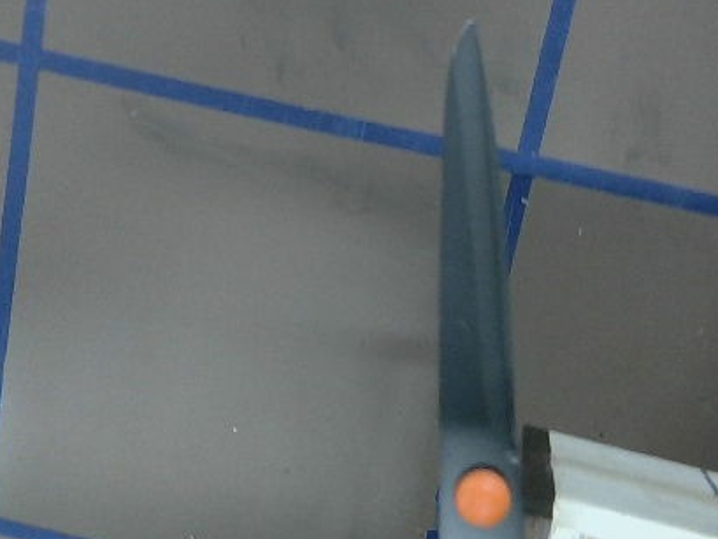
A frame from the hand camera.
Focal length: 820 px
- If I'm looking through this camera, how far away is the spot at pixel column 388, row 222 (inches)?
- ~15.4 inches
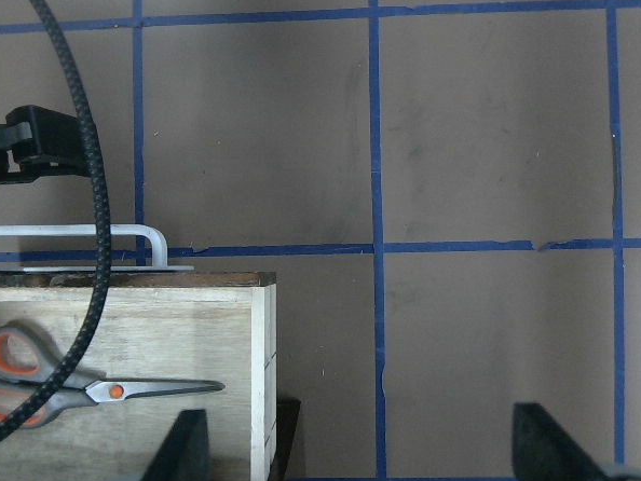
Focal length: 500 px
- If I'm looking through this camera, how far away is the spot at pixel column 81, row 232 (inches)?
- ~14.3 inches
